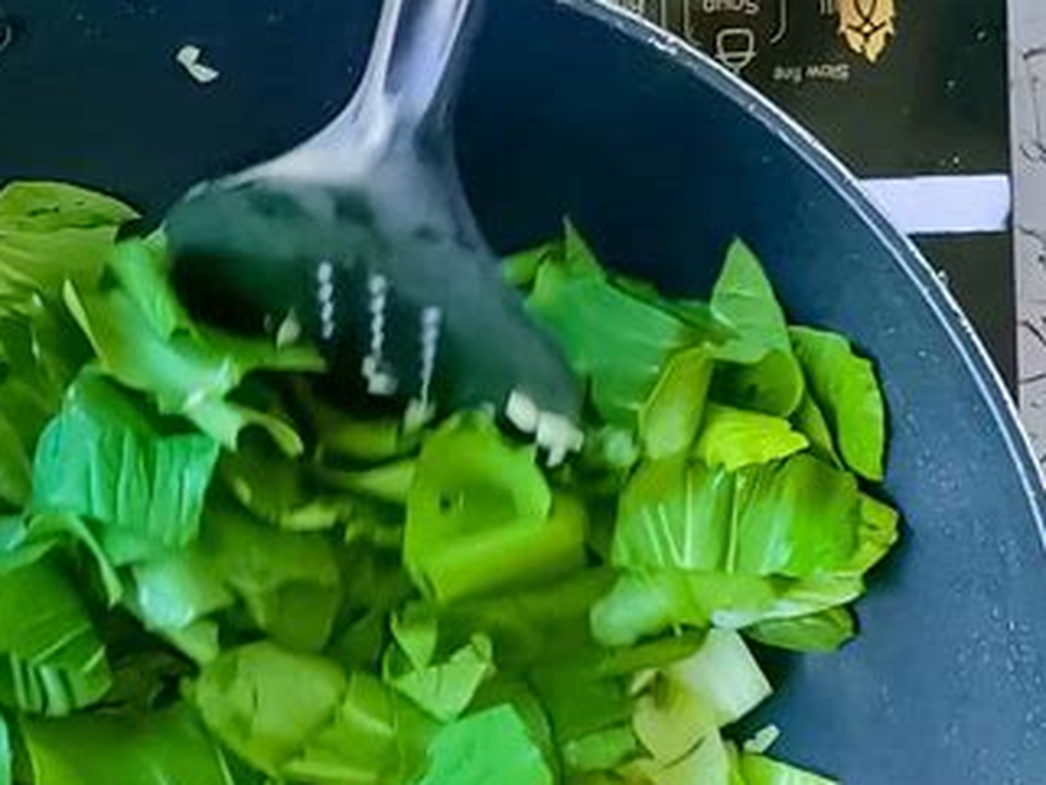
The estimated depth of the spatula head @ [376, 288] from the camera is 722 millimeters.
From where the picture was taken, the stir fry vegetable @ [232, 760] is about 757 millimeters away.
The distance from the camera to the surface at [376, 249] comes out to 716 millimeters.
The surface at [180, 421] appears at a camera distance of 737 millimeters.
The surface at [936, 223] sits 810 millimeters from the camera.
